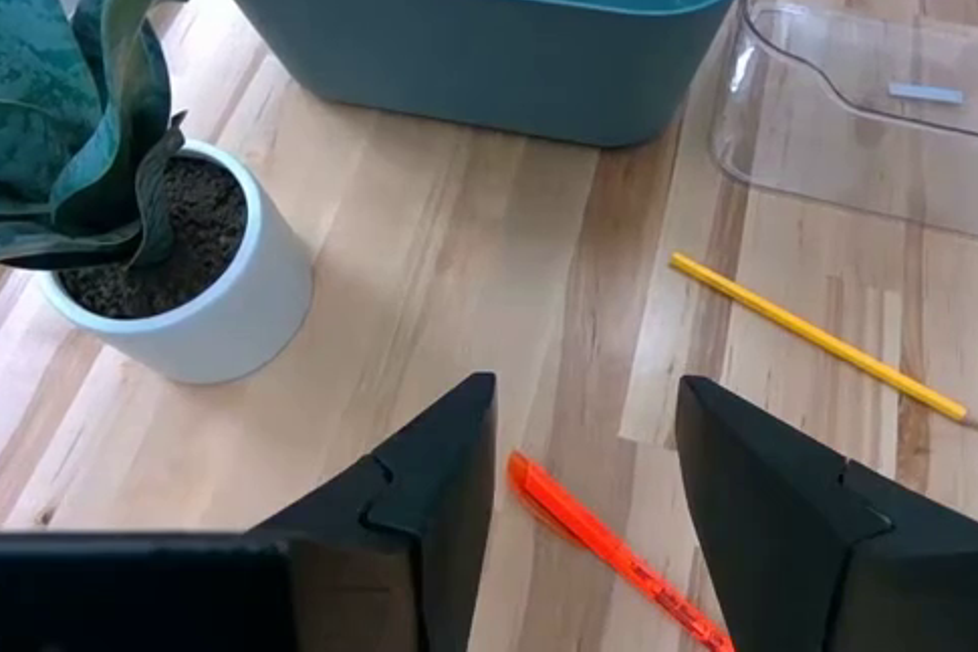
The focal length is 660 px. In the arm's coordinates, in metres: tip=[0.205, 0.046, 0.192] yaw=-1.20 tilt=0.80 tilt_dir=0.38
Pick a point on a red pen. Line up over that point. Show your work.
Red pen: pixel (618, 556)
Where the gripper would land: (567, 534)
Error right in the image ≈ 0.022 m
Error up in the image ≈ -0.010 m
Image right, in the arm's axes = (cos(yaw), sin(yaw)) = (cos(-1.20), sin(-1.20)) = (0.362, -0.932)
Image up, in the arm's axes = (-sin(yaw), cos(yaw)) = (0.932, 0.362)
Move = error right × image right + error up × image up = 0.022 × (0.362, -0.932) + (-0.010) × (0.932, 0.362) = (-0.001, -0.024) m
Goal = tip + move = (0.205, 0.046) + (-0.001, -0.024) = (0.204, 0.022) m
Distance to move = √((-0.001)² + (-0.024)²) = 0.024 m
Lined up to begin with (within 0.02 m)? 0.024 ≥ 0.02, so no
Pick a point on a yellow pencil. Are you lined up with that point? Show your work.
Yellow pencil: pixel (817, 338)
Where the gripper would land: (567, 534)
Error right in the image ≈ 0.129 m
Error up in the image ≈ 0.095 m
Image right, in the arm's axes = (cos(yaw), sin(yaw)) = (cos(-1.20), sin(-1.20)) = (0.362, -0.932)
Image up, in the arm's axes = (-sin(yaw), cos(yaw)) = (0.932, 0.362)
Move = error right × image right + error up × image up = 0.129 × (0.362, -0.932) + 0.095 × (0.932, 0.362) = (0.135, -0.086) m
Goal = tip + move = (0.205, 0.046) + (0.135, -0.086) = (0.340, -0.040) m
Distance to move = √(0.135² + (-0.086)²) = 0.160 m
Lined up (within 0.02 m)? 0.160 ≥ 0.02, so no
